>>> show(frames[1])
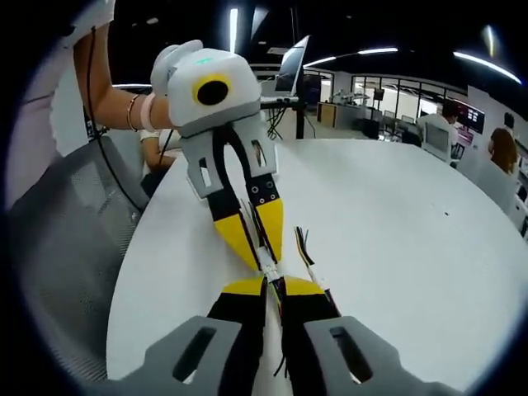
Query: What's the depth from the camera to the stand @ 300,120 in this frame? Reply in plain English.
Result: As far as I can tell, the stand @ 300,120 is 720 millimetres from the camera.
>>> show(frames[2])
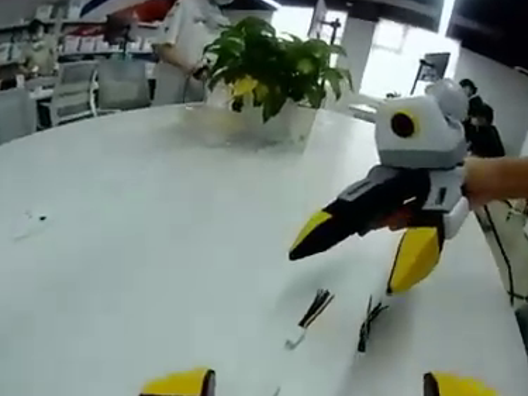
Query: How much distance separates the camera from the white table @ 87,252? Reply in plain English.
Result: The distance between the lens and the white table @ 87,252 is 275 millimetres.
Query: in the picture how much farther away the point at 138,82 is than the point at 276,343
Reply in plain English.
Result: The difference in camera distance, the point at 138,82 minus the point at 276,343, is 2139 millimetres.
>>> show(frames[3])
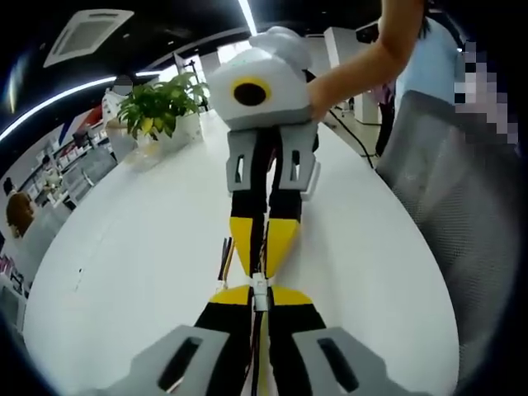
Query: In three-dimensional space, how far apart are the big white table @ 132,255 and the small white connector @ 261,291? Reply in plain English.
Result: distance from the big white table @ 132,255 to the small white connector @ 261,291 is roughly 227 millimetres
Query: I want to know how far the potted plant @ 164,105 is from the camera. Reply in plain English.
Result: Measured from the camera, the potted plant @ 164,105 is 463 millimetres away.
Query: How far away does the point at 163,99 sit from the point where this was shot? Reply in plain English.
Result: The range from the camera to the point at 163,99 is 448 millimetres.
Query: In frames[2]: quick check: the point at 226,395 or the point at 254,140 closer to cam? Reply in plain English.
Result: For the point at 226,395 versus the point at 254,140, closer to the camera is the point at 226,395.
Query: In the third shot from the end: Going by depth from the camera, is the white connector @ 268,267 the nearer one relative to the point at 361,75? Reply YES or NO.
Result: YES
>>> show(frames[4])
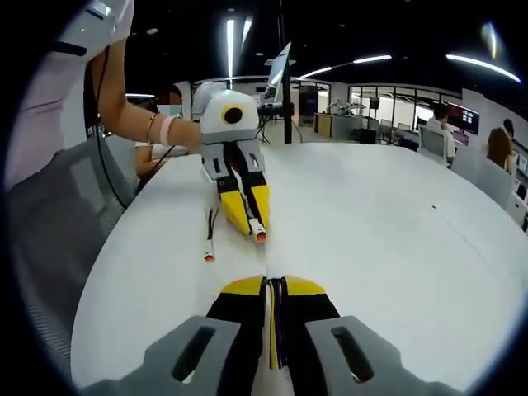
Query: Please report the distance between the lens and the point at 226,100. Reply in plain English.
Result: The distance from the camera to the point at 226,100 is 177 millimetres.
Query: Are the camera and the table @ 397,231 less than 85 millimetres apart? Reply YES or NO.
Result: NO
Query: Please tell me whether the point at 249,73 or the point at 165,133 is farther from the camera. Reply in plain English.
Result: Ranking the point at 249,73 and the point at 165,133 by depth, the farther comes out as the point at 249,73.
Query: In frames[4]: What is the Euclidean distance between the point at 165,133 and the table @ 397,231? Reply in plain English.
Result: The table @ 397,231 lies at a distance from the point at 165,133 of about 412 millimetres.
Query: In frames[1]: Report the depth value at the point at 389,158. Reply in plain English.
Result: Looking through the camera, the point at 389,158 is about 478 millimetres away.
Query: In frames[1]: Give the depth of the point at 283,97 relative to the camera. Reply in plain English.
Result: Along the camera's viewing axis, the point at 283,97 is 505 millimetres out.
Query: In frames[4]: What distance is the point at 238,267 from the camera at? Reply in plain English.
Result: As far as I can tell, the point at 238,267 is 163 millimetres from the camera.
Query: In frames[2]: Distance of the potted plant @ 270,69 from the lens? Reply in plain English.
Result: The potted plant @ 270,69 is at a depth of 640 millimetres.
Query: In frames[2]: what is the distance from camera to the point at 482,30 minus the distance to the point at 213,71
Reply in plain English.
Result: The distance from the camera to the point at 482,30 exceeds that to the point at 213,71 by 2681 millimetres.
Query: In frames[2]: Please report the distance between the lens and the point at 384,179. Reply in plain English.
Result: The distance from the camera to the point at 384,179 is 242 millimetres.
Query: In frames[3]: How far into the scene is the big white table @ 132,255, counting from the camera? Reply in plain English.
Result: The big white table @ 132,255 lies at roughly 212 millimetres from the camera.
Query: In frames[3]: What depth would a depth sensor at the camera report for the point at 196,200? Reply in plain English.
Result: The estimated depth of the point at 196,200 from the camera is 294 millimetres.
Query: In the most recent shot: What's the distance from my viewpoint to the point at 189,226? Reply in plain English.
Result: From where the picture was taken, the point at 189,226 is about 218 millimetres away.
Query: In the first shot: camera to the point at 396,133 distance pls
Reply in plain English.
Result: The scene depth at the point at 396,133 is 3845 millimetres.
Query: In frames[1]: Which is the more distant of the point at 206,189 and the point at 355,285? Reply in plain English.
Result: Of the point at 206,189 and the point at 355,285, the more remote from the camera is the point at 355,285.
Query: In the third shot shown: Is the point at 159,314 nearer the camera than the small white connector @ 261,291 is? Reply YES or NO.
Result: NO
